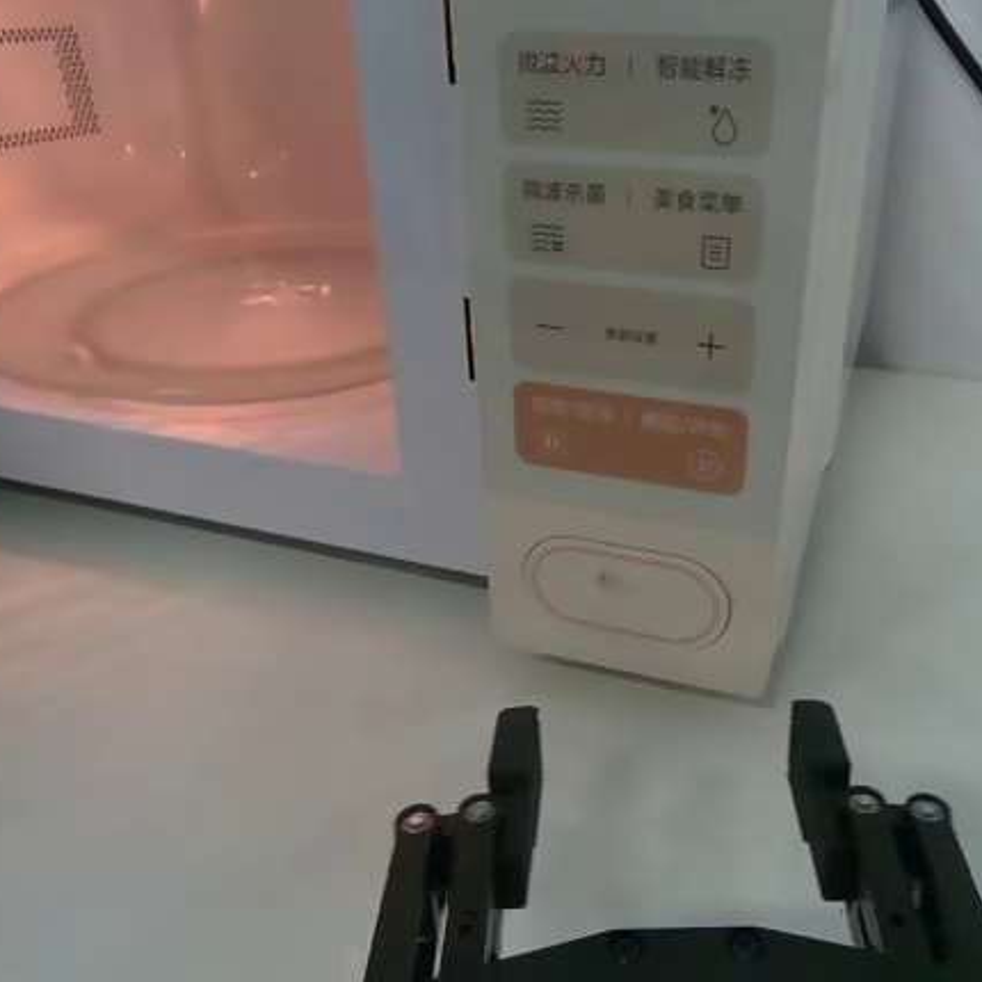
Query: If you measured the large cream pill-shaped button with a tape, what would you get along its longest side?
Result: 0.057 meters
